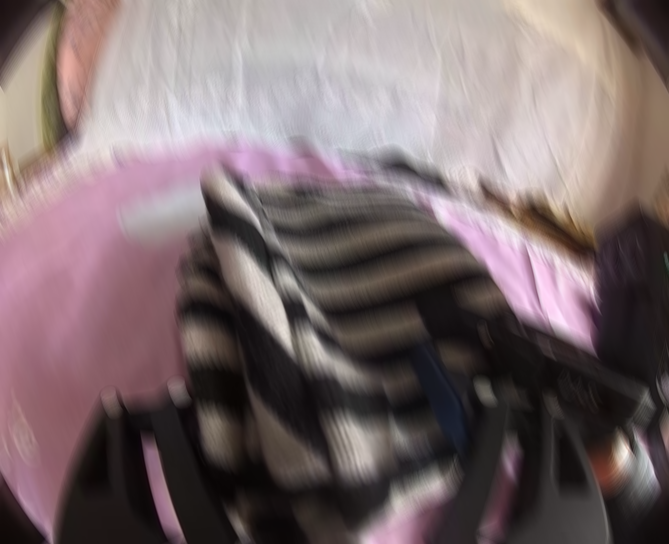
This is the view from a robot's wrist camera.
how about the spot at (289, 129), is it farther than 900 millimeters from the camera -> no
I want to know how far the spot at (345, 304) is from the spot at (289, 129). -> around 561 millimeters
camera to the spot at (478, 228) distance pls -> around 444 millimeters
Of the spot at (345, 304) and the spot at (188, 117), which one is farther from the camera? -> the spot at (188, 117)
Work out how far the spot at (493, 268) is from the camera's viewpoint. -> around 371 millimeters
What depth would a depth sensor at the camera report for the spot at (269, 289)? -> around 87 millimeters
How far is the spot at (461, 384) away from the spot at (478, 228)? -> around 459 millimeters
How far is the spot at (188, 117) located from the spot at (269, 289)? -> around 638 millimeters
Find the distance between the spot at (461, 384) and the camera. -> around 78 millimeters
